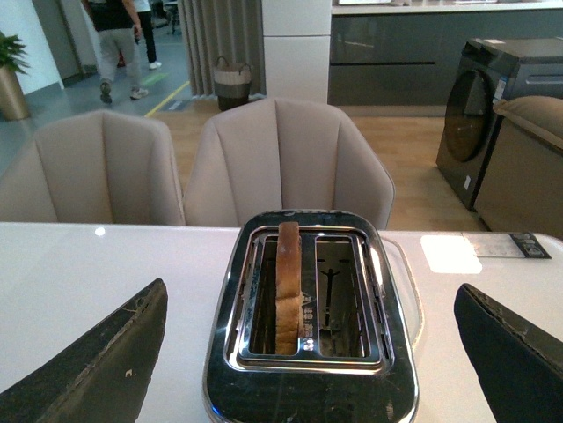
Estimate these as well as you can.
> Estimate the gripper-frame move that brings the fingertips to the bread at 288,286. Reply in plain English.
Measured from the fingertips in the gripper's own frame, the bread at 288,286 lies 0.3 centimetres left, 11.4 centimetres down and 13.2 centimetres forward.
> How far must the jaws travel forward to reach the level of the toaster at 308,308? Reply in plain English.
Along the tool axis, the toaster at 308,308 sits beyond the tool tip by 13.5 centimetres.
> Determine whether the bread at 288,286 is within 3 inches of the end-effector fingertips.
No
